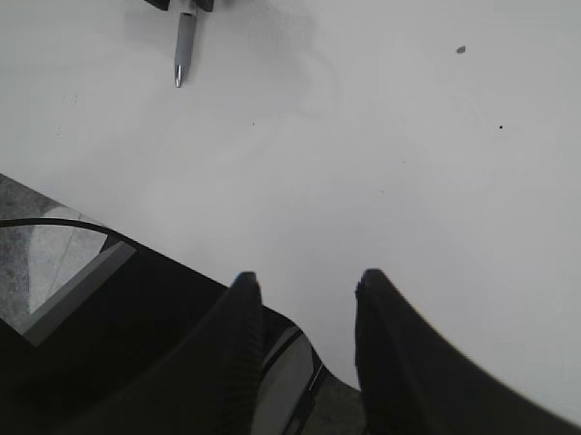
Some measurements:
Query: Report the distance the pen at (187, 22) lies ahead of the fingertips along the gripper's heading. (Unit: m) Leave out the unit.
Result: 0.287
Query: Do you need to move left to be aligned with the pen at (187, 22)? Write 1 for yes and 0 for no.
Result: 1
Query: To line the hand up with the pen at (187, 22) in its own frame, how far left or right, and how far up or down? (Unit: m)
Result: 0.085 to the left, 0.036 up
